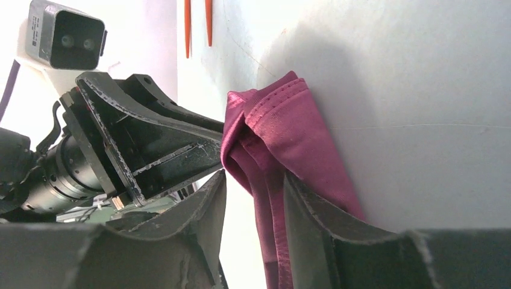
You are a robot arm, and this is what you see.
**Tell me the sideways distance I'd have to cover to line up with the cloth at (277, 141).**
Right: 1.1 cm.

